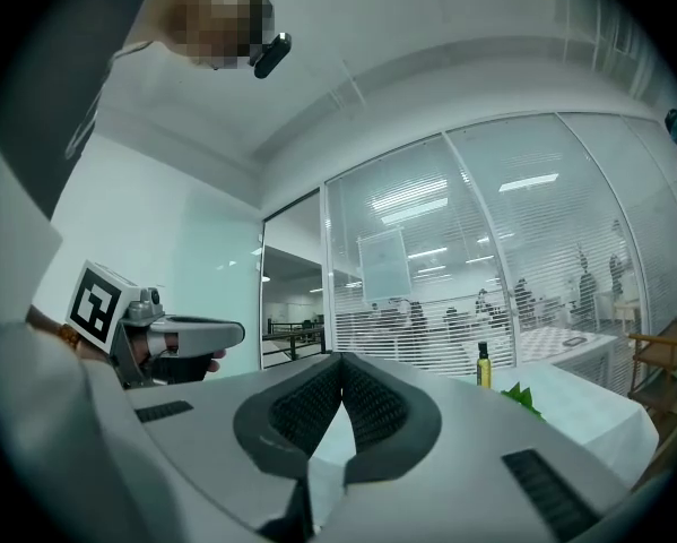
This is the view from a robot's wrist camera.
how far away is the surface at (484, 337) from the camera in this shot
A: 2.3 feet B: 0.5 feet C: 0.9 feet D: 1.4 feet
A
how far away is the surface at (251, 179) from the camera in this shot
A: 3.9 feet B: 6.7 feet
B
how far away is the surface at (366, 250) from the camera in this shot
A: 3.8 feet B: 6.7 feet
A
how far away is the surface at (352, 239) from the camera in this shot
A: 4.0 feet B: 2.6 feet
A
